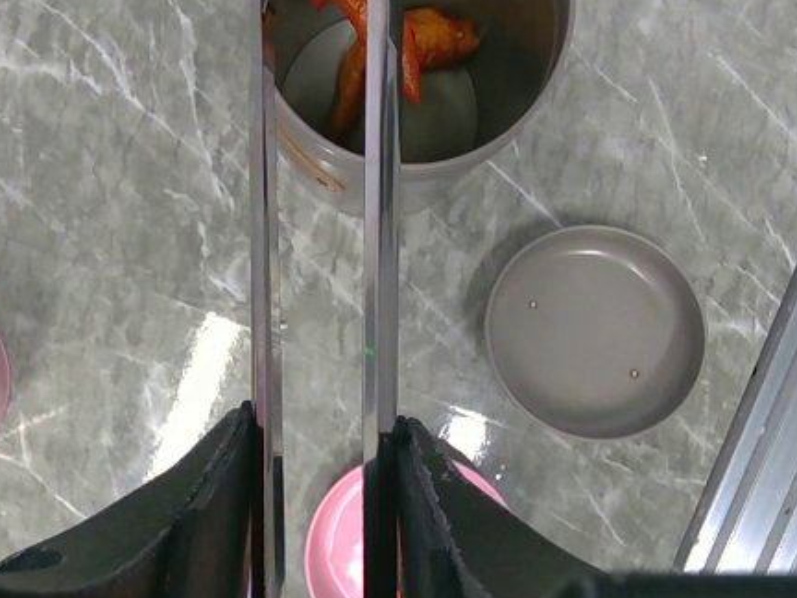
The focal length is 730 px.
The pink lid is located 10.3 inches from the end effector's fingertips.
